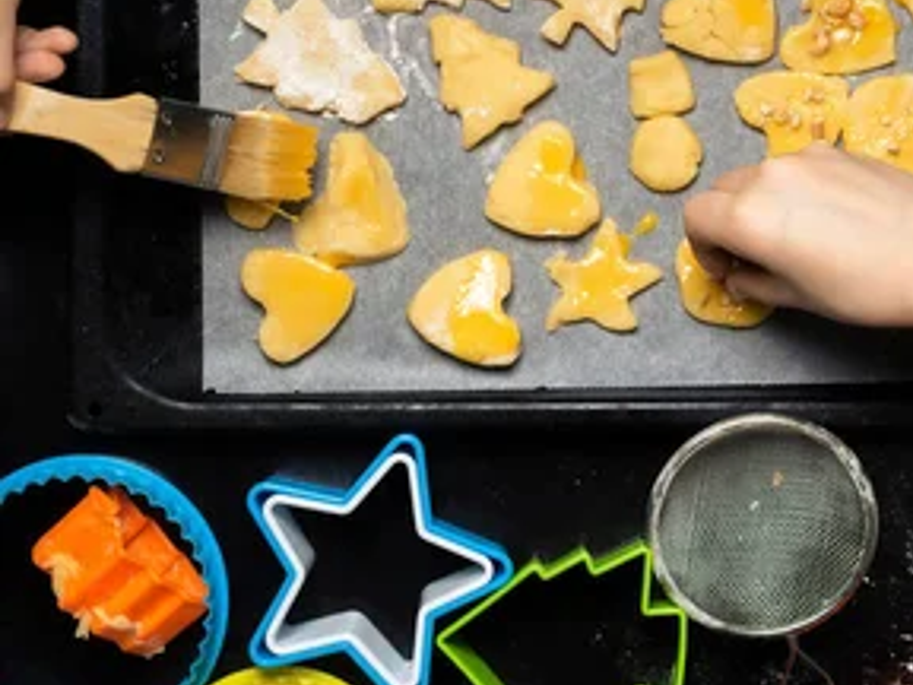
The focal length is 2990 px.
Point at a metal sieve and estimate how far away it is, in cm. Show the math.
Location: (762, 528)
Edge pixels: (654, 559), (873, 493)
Span in pixels = sqrt((873 - 654)^2 + (559 - 493)^2) = 229 px
Actual span: about 8.4 cm
Distance = focal length * actual span / span in pixels = 2990 * 8.4 / 229 = 109.7 cm
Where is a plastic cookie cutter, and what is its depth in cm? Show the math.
Location: (356, 623)
Edge pixels: (248, 502), (445, 616)
Span in pixels = sqrt((445 - 248)^2 + (616 - 502)^2) = 228 px
Actual span: about 8.4 cm
Distance = focal length * actual span / span in pixels = 2990 * 8.4 / 228 = 110.2 cm
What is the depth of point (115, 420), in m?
1.116
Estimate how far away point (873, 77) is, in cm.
113.8
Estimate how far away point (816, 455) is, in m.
1.102
